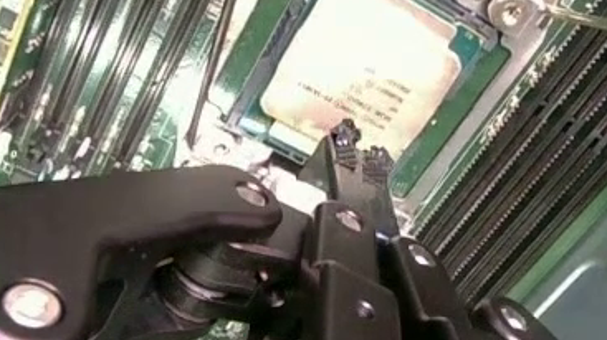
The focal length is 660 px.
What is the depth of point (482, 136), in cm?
18.8
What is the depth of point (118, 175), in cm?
10.1
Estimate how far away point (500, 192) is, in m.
0.193
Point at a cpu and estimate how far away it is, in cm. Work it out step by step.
Position in the image: (366, 63)
Edge pixels: (297, 33), (431, 115)
Span in the image = √((431 − 297)² + (115 − 33)²) = 157 px
Physical span ≈ 4.2 cm
Depth = focal length × physical span ÷ span in the image = 660 × 4.2 ÷ 157 = 17.7 cm
